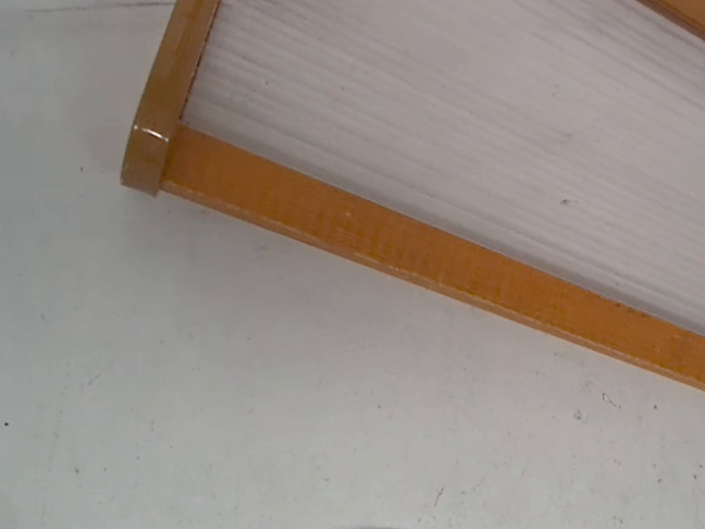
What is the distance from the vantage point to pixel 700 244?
1.075 feet

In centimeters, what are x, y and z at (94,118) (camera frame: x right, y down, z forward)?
(-8.3, -4.5, 25.9)

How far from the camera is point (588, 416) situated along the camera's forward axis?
0.297 m

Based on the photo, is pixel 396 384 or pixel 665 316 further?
pixel 665 316

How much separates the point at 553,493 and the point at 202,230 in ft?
0.540

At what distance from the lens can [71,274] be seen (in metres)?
0.245

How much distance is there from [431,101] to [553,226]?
71mm

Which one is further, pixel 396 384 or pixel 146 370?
pixel 396 384

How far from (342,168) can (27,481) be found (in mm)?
139

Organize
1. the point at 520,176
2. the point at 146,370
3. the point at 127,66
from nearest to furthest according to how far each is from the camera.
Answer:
the point at 146,370
the point at 127,66
the point at 520,176

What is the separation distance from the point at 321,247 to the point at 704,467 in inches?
7.83

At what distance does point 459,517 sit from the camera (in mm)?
268

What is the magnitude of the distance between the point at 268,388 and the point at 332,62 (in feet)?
0.389

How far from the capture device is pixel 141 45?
0.271 m

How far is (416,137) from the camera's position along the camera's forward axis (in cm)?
29.2

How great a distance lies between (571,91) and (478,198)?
75 mm

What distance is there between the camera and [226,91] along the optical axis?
27.0cm

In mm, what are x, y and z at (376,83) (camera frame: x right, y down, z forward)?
(12, -66, 292)

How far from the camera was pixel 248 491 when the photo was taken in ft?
0.807

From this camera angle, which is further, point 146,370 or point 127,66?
point 127,66

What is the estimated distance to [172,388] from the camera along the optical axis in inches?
9.70

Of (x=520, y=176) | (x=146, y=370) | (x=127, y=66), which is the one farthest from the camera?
(x=520, y=176)

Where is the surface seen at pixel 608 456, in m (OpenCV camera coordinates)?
(0.110, 0.076, 0.296)
